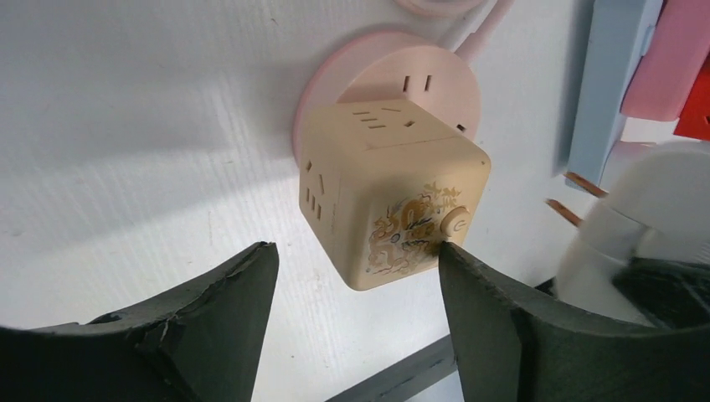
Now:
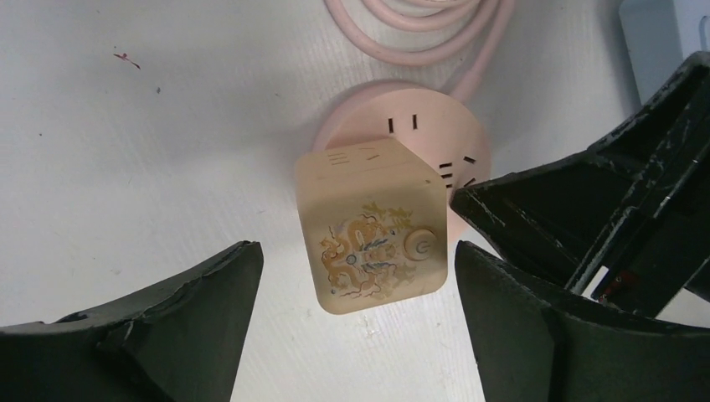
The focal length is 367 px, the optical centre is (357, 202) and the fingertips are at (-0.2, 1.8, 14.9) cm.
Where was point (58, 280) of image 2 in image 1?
out of view
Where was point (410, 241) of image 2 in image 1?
[449, 219]
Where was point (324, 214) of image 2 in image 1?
[387, 192]
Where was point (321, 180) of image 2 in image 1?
[374, 150]
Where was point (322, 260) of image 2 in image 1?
[370, 239]
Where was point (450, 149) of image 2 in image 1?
[450, 114]
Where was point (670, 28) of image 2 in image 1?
[629, 33]
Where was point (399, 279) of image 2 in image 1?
[427, 254]
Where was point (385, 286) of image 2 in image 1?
[413, 261]
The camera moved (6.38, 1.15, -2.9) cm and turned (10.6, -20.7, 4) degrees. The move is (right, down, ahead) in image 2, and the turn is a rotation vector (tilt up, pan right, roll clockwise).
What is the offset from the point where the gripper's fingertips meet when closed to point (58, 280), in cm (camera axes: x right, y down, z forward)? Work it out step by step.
Match in image 1: out of view, so can't triangulate
Estimated depth ≈ 21.3 cm
Right of the camera ≈ -17.5 cm
Down from the camera ≈ 4.6 cm
Offset = (right, down, depth) - fingertips = (-17.5, 4.6, 21.3) - (-0.2, 1.8, 14.9) = (-17.3, 2.8, 6.4) cm
Is that point where the fingertips would close? no
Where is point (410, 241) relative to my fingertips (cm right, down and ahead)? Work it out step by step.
Match in image 1: (449, 219)
Lens distortion: small
Without the rotation = (449, 219) rotated by (-10.6, 20.7, -4) degrees = (621, 286)
Disparity in x = 621 - 410 = 211 px
Pixels from centre = 621 - 357 = 264 px
Depth = (focal length × move right - pixels from centre × move ahead) / disparity = (367 × 6.38 - 264 × (-2.9)) / 211 = (2341.46 - (-765.6)) / 211 = 3107.06 / 211 = 14.7 cm
Right of the camera = (x - centre x) × depth / focal length = (410 - 357) × 14.7 / 367 = 2.1 cm
Down from the camera = (y - centre y) × depth / focal length = (241 - 202) × 14.7 / 367 = 1.6 cm
Offset = (right, down, depth) - fingertips = (2.1, 1.6, 14.7) - (-0.2, 1.8, 14.9) = (2.3, -0.2, -0.2) cm
Is that point where the fingertips would close? maybe
